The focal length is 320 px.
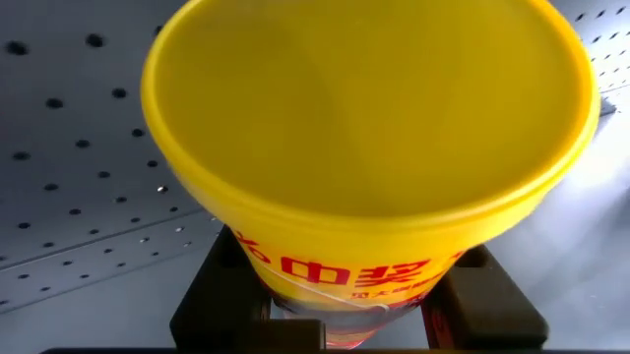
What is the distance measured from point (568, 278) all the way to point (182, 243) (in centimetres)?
33.6

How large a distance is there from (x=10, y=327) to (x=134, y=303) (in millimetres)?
79

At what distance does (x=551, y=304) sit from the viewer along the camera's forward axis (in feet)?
0.87

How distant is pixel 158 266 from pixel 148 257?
0.01m

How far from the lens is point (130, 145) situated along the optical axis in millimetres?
196

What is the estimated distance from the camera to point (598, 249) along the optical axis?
305 millimetres

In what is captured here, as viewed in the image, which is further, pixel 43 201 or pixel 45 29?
pixel 43 201

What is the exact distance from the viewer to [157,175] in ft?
0.71

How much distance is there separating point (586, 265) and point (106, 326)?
0.40 m

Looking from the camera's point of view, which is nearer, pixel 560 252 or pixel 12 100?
pixel 12 100

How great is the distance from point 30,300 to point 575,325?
0.42m

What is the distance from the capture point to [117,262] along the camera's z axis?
0.809 feet

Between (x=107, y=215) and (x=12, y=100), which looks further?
(x=107, y=215)

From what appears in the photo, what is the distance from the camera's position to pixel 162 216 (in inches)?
9.52

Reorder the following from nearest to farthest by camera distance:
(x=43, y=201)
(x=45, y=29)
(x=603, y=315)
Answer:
(x=45, y=29), (x=43, y=201), (x=603, y=315)

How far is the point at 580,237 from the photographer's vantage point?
0.31m

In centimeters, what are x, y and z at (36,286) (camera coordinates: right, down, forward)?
(-20.6, 7.4, 23.1)

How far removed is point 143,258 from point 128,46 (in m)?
0.17

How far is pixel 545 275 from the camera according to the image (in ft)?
0.92

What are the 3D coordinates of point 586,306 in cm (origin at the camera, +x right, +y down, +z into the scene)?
(22.3, 10.0, 26.6)

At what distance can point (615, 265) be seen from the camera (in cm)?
29.6

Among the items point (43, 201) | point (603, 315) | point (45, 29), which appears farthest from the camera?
point (603, 315)

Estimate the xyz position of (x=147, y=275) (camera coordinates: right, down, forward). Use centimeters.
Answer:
(-13.8, 7.3, 25.4)
